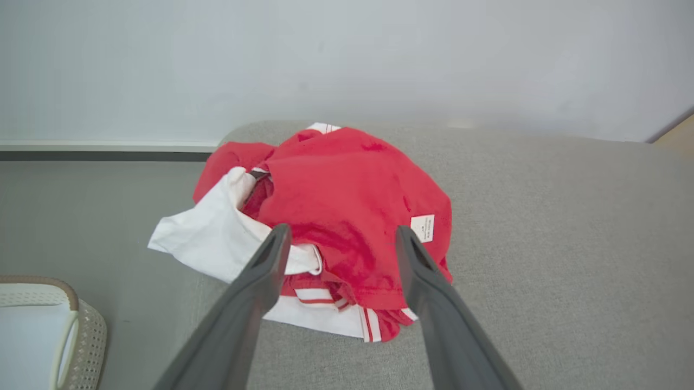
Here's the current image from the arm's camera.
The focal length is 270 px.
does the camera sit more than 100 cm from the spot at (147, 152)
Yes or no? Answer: No
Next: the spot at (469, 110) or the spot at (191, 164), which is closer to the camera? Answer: spot at (469, 110)
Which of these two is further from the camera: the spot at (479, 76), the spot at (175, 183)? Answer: spot at (175, 183)
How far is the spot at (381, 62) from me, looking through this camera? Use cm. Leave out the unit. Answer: 52.0
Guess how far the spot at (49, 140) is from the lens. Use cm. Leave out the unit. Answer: 63.9
